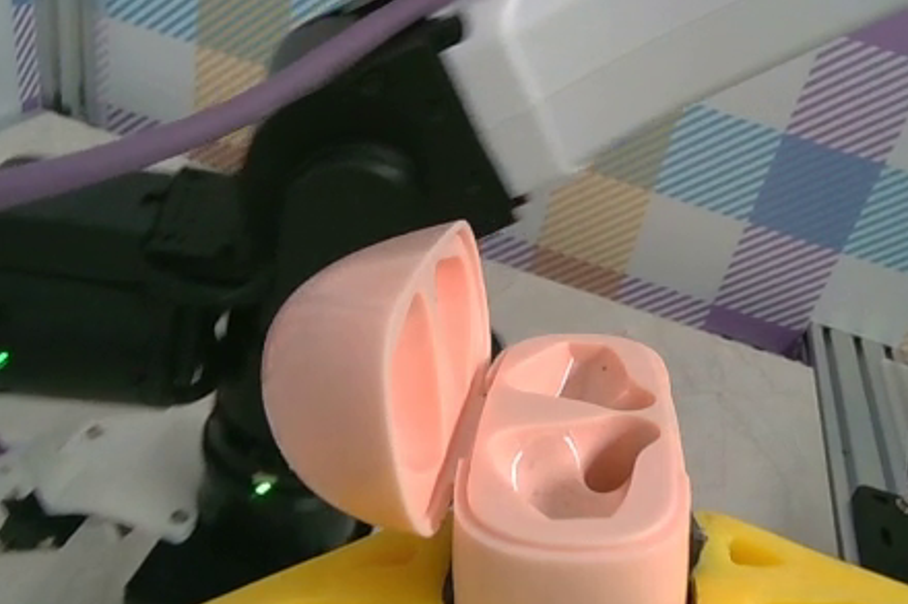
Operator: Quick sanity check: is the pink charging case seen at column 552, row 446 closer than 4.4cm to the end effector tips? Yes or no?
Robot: yes
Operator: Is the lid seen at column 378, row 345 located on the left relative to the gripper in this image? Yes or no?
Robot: yes
